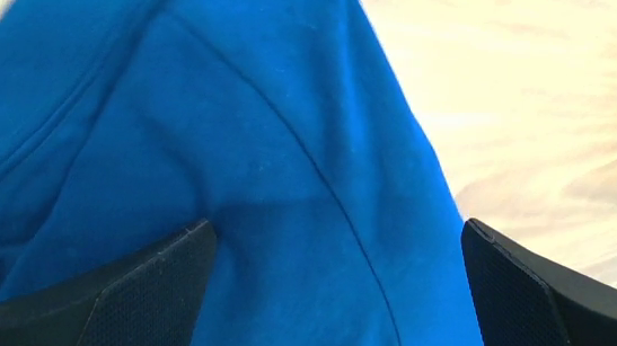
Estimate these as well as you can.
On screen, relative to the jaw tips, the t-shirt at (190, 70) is higher.
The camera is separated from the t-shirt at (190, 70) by 0.139 m.
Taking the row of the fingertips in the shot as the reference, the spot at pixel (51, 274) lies below it.
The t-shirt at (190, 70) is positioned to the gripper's left.
